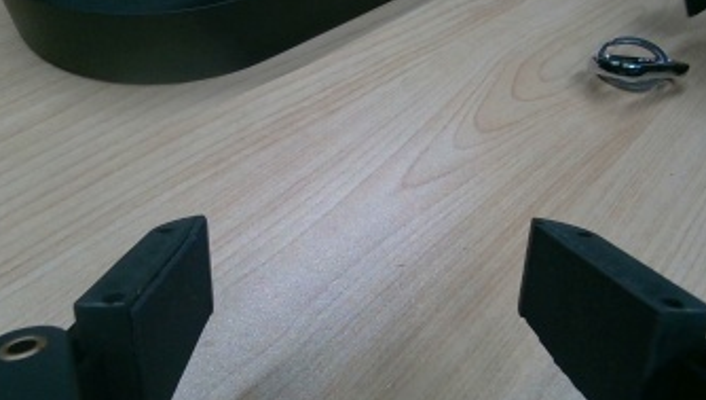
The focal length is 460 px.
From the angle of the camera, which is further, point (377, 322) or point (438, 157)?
point (438, 157)

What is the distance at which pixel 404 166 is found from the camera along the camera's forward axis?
171 mm

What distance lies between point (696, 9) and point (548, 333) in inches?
9.05

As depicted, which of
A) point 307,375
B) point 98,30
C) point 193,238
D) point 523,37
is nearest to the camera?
point 193,238

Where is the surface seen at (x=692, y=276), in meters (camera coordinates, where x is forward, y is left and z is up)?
(0.150, -0.106, -0.024)

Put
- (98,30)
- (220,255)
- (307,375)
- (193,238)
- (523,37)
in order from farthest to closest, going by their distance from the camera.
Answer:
1. (523,37)
2. (98,30)
3. (220,255)
4. (307,375)
5. (193,238)

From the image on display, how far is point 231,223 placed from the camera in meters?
0.148

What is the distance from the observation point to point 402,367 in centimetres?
12.2

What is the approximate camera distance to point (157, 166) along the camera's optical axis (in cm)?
16.1

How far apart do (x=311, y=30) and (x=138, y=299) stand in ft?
0.602

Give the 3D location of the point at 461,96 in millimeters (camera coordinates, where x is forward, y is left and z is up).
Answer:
(202, -46, 44)

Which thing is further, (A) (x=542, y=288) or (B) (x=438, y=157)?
(B) (x=438, y=157)

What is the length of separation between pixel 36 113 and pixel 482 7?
222 mm

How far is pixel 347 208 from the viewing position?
0.156 metres

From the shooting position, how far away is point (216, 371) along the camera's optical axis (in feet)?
0.381

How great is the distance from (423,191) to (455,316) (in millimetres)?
48

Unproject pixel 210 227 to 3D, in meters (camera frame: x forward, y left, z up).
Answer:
(0.146, 0.046, -0.009)

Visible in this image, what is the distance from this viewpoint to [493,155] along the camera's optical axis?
0.588ft

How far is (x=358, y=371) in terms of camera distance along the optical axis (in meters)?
0.120

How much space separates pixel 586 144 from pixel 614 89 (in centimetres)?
4.5

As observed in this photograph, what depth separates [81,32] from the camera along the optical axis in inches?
6.84

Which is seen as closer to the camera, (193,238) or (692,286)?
(193,238)

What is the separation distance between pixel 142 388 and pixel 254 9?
0.545ft
